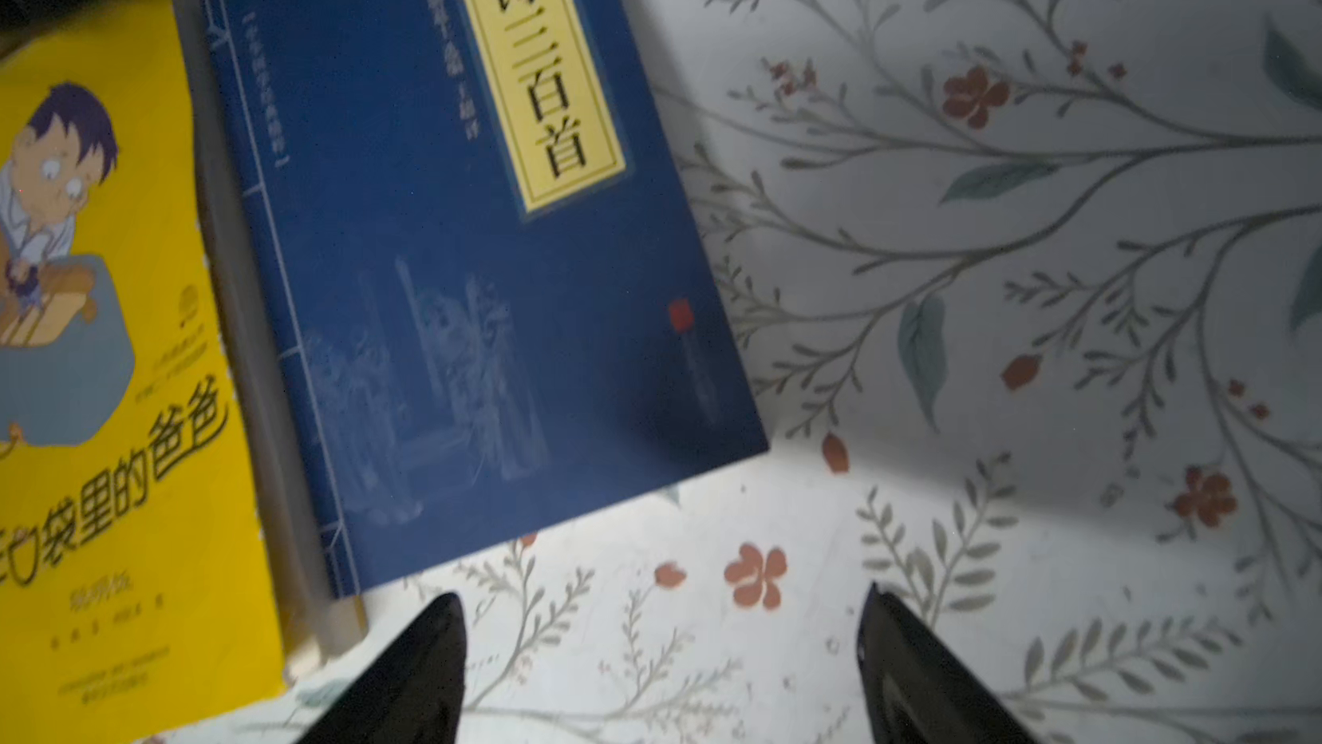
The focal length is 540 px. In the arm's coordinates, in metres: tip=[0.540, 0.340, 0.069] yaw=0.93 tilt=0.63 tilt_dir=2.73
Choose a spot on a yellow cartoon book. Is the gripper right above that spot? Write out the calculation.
Yellow cartoon book: at (101, 601)
Where the gripper would land: (706, 552)
Error right in the picture ~ -0.173 m
Error up in the picture ~ -0.018 m
Picture right, in the arm's axes = (cos(yaw), sin(yaw)) = (cos(0.93), sin(0.93)) = (0.598, 0.802)
Picture up, in the arm's axes = (-sin(yaw), cos(yaw)) = (-0.802, 0.598)
Move = error right * picture right + error up * picture up = -0.173 * (0.598, 0.802) + (-0.018) * (-0.802, 0.598) = (-0.089, -0.150) m
Goal = tip + move = (0.540, 0.340) + (-0.089, -0.150) = (0.451, 0.190) m
Length of the move = sqrt((-0.089)**2 + (-0.150)**2) = 0.174 m
Lined up (within 0.02 m)? 0.174 >= 0.02, so no
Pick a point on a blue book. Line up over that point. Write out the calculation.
Blue book: at (511, 368)
Where the gripper would land: (706, 552)
Error right in the picture ~ -0.053 m
Error up in the picture ~ 0.046 m
Picture right, in the arm's axes = (cos(yaw), sin(yaw)) = (cos(0.93), sin(0.93)) = (0.598, 0.802)
Picture up, in the arm's axes = (-sin(yaw), cos(yaw)) = (-0.802, 0.598)
Move = error right * picture right + error up * picture up = -0.053 * (0.598, 0.802) + 0.046 * (-0.802, 0.598) = (-0.069, -0.015) m
Goal = tip + move = (0.540, 0.340) + (-0.069, -0.015) = (0.471, 0.325) m
Length of the move = sqrt((-0.069)**2 + (-0.015)**2) = 0.071 m
Lined up before moving (within 0.02 m)? 0.071 >= 0.02, so no
